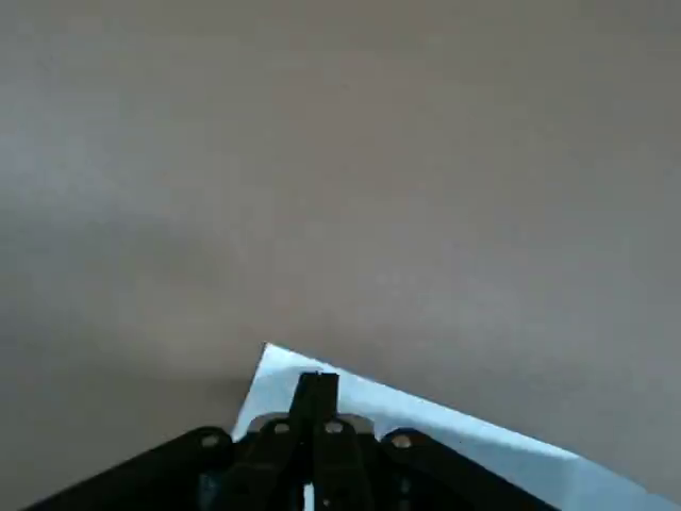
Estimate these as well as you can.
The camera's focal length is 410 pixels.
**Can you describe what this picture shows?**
A black gripper with its fingers together is in front of the corner of a pale, flat, paper-like sheet, against a plain greyish-brown surface.

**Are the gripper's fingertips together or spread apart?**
Together.

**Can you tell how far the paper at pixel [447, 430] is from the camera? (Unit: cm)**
16.9cm.

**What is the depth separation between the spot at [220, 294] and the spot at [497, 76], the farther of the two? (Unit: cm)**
2.8cm.

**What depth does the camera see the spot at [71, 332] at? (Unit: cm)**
14.6cm.

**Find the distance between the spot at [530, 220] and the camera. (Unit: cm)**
18.4cm.

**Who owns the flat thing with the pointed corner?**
Can't tell from the photo.

